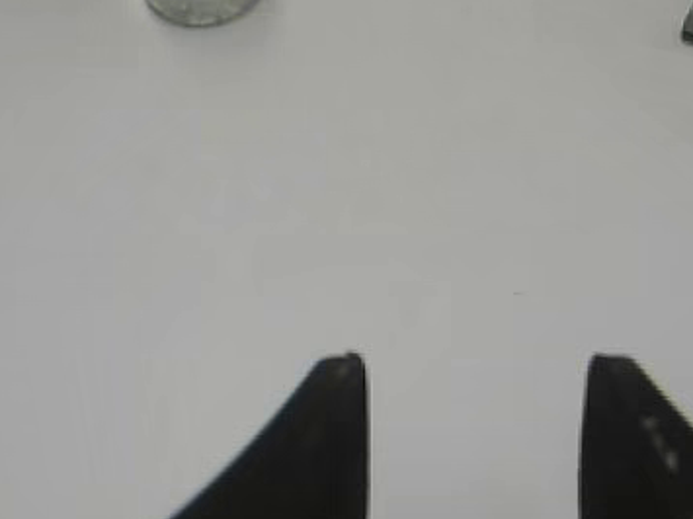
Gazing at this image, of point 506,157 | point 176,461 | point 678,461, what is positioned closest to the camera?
point 678,461

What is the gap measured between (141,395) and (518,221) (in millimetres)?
172

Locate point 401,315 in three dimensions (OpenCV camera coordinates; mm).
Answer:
(23, 23, 402)

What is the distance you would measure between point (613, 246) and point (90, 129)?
9.59 inches

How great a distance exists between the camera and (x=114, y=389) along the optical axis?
1.269 ft

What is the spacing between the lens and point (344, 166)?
1.453 feet

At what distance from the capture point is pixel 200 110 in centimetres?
46.0

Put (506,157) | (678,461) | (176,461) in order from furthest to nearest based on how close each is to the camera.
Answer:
(506,157) → (176,461) → (678,461)

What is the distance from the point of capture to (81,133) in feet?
1.487

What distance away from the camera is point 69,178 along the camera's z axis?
440 mm

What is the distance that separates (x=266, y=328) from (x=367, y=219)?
0.067 m

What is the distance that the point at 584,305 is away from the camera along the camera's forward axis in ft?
1.323

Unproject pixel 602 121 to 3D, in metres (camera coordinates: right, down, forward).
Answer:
(0.125, -0.067, 0.457)

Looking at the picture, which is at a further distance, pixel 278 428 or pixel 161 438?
pixel 161 438

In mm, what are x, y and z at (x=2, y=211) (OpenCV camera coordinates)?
(-144, -21, 430)

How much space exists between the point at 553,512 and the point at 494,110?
19.5 cm

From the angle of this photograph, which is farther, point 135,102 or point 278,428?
point 135,102

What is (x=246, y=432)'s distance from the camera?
1.234 ft

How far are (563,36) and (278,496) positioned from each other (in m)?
0.439

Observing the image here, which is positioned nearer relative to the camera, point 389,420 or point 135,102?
point 389,420

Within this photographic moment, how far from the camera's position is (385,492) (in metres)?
0.363

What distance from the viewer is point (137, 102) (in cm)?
46.3

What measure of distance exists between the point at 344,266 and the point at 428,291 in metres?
0.038
